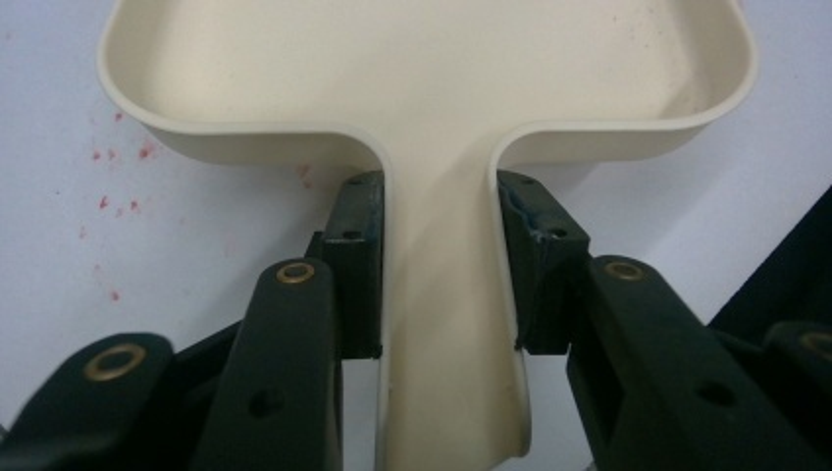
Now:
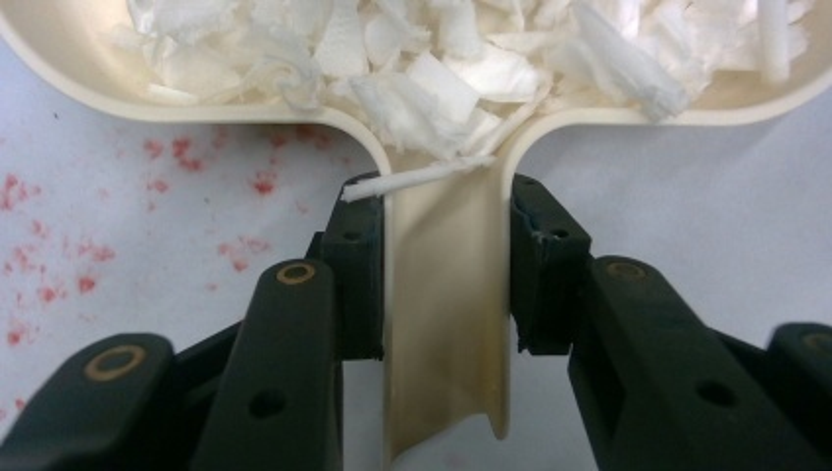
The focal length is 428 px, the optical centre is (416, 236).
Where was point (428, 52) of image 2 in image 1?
out of view
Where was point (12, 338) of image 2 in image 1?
[142, 155]
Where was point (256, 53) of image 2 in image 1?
out of view
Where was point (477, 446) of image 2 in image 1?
hidden
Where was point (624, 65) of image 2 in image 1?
out of view
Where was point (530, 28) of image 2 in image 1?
out of view
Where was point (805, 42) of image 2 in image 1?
out of view
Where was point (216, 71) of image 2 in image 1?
out of view
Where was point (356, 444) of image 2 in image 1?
hidden
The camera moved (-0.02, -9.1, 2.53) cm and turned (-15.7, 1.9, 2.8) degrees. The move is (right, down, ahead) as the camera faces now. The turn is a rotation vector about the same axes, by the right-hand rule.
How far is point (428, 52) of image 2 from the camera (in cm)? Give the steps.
In image 1: out of view, so can't triangulate
Depth ≈ 8.5 cm
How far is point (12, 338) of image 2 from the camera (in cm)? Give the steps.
In image 1: (142, 155)
Lens distortion: small
Corrected for the turn = (142, 155) rotated by (15.7, -1.9, -2.8) degrees = (87, 36)
Shift in y = 36 - 338 = -302 px
Pixels from centre = 36 - 236 = -200 px
Depth = (focal length · move down - pixels from centre · move ahead) / shift = (428 · (-9.1) - (-200) · 2.53) / (-302) = (-3894.8 - (-506)) / (-302) = -3388.8 / (-302) = 11.2 cm
